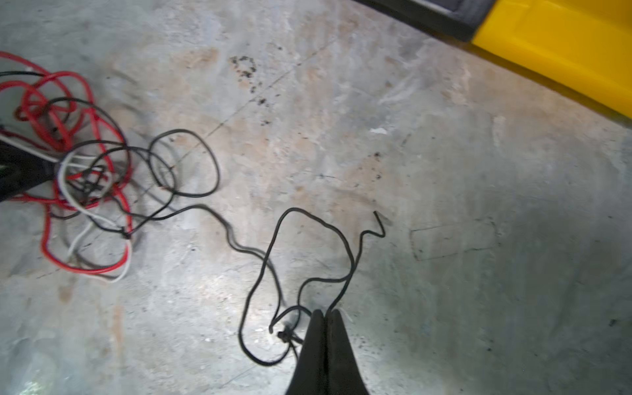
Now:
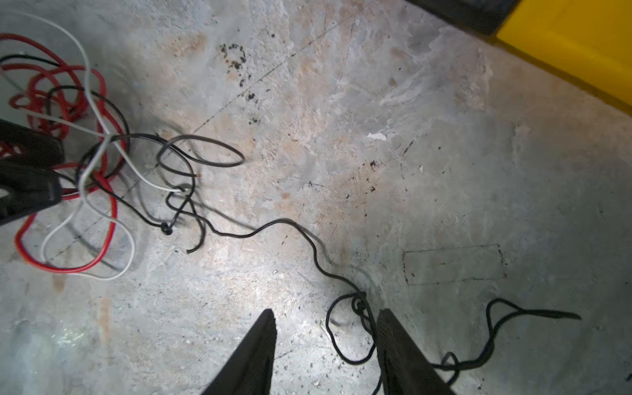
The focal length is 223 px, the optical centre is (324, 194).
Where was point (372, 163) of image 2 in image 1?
[376, 154]
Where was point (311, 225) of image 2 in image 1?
[324, 214]
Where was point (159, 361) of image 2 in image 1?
[177, 364]
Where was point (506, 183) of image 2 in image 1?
[491, 164]
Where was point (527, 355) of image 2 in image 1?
[526, 314]
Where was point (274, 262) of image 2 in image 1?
[291, 252]
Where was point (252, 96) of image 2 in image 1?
[263, 101]
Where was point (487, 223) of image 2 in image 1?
[479, 199]
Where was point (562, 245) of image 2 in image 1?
[542, 214]
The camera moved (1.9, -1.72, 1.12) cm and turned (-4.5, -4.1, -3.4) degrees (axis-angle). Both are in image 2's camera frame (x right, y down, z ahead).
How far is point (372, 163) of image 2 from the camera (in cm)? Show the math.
Same point in image 1: (376, 154)
Lens distortion: small
With the camera's turn undone = (376, 154) rotated by (4.5, 4.1, 3.4) degrees = (397, 138)
Shift in x = 397 − 372 = 25 px
Pixels from centre = 397 − 324 = 73 px
Depth = (focal length × move right − pixels from centre × move ahead) / shift = (223 × 1.9 − 73 × 1.12) / 25 = (423.7 − 81.76) / 25 = 341.94 / 25 = 13.7 cm
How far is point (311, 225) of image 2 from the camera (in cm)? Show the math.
Same point in image 1: (324, 214)
Lens distortion: small
With the camera's turn undone = (324, 214) rotated by (4.5, 4.1, 3.4) degrees = (339, 197)
Shift in x = 339 − 311 = 28 px
Pixels from centre = 339 − 324 = 15 px
Depth = (focal length × move right − pixels from centre × move ahead) / shift = (223 × 1.9 − 15 × 1.12) / 28 = (423.7 − 16.8) / 28 = 406.9 / 28 = 14.5 cm
